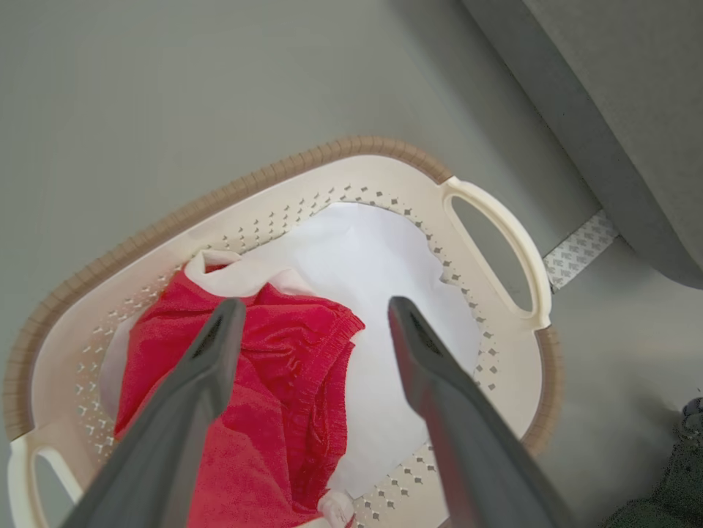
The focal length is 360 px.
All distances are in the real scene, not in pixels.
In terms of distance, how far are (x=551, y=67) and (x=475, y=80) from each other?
0.428 ft

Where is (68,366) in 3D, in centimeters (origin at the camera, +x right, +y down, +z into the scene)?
(-16.8, 6.1, 18.9)

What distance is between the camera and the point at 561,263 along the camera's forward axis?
1.504ft

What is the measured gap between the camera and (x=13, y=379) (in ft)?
0.52

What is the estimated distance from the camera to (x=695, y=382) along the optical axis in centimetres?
46.8

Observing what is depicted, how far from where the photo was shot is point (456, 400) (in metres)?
0.07

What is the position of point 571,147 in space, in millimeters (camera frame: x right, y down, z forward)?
(239, -127, 418)

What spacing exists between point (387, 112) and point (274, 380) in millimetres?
349

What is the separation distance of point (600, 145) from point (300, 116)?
314 millimetres

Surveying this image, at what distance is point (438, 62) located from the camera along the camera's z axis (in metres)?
0.49

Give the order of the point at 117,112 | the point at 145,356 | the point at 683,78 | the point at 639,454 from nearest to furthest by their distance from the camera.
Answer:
the point at 145,356 < the point at 683,78 < the point at 117,112 < the point at 639,454

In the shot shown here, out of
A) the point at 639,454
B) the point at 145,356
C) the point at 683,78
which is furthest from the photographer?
the point at 639,454

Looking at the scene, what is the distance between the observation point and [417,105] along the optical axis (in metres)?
0.46

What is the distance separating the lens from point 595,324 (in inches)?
17.82

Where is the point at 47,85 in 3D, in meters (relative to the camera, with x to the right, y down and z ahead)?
(-0.321, -0.191, 0.340)

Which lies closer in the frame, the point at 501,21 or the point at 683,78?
the point at 683,78

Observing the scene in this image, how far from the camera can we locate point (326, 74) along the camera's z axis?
43.8cm

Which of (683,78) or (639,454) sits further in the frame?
(639,454)

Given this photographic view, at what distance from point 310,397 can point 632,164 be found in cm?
37.1

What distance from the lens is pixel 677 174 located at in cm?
33.9

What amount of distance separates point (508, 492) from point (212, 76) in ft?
1.51

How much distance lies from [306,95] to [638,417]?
54.5 cm
